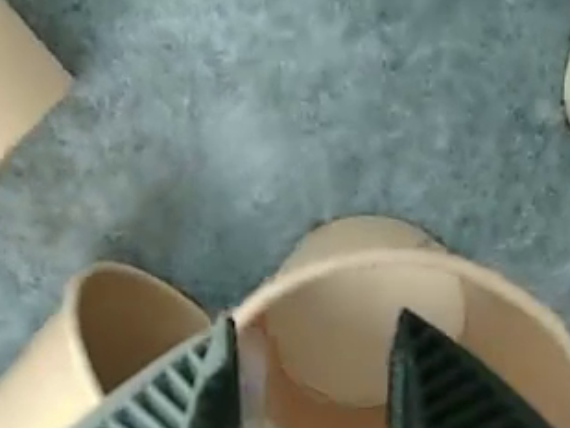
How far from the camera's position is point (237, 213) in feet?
0.691

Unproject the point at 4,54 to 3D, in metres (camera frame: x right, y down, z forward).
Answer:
(-0.055, -0.031, 0.167)

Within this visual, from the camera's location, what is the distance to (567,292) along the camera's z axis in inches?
8.26

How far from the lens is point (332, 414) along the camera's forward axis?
0.699 ft

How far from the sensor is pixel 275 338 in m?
0.215

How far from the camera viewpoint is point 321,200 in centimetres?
21.0

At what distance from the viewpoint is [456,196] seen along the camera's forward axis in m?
0.207

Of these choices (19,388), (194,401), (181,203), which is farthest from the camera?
(181,203)

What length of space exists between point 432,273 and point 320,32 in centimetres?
6.5

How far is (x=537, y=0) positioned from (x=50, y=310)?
143 mm

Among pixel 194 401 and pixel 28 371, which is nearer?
pixel 194 401

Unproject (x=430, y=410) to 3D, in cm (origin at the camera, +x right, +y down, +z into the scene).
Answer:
(1.9, 2.6, 10.9)

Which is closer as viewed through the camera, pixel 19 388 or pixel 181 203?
pixel 19 388

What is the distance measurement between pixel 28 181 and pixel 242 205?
53 millimetres

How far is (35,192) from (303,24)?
0.256 ft

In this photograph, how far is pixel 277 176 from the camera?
0.685ft

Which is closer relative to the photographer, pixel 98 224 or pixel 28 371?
pixel 28 371

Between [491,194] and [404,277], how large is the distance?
3.0cm

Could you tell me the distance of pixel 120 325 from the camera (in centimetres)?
19.6

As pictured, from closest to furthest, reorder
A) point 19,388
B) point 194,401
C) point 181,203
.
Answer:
point 194,401 < point 19,388 < point 181,203

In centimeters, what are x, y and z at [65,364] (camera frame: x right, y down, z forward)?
(-4.3, 2.9, 16.4)

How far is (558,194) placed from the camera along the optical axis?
20.5 cm

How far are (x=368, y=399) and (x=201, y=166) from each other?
7.4cm
